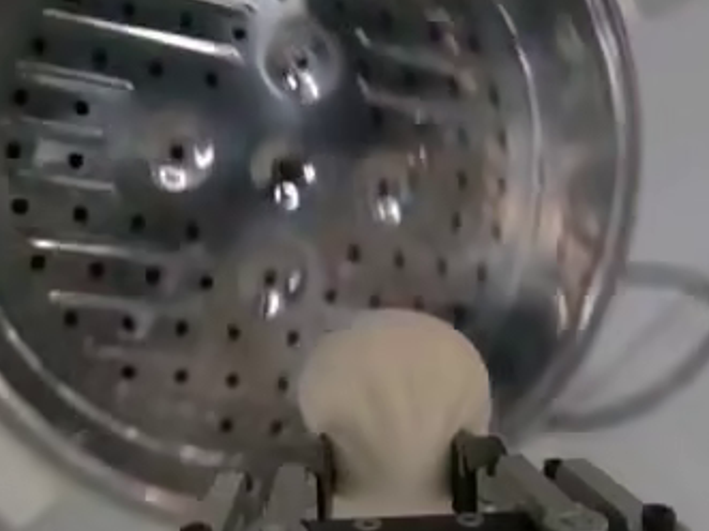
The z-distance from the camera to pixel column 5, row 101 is 29.5 centimetres.
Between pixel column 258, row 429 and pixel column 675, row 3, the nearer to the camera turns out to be pixel column 258, row 429.
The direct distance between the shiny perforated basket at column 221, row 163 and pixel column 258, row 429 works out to 12.8 centimetres.
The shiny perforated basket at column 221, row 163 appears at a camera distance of 33.1 centimetres.
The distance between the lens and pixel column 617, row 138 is 31.4 centimetres.
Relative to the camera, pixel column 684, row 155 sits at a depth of 56.2 centimetres.
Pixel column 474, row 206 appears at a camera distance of 36.4 centimetres.
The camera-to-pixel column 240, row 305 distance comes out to 33.9 centimetres.
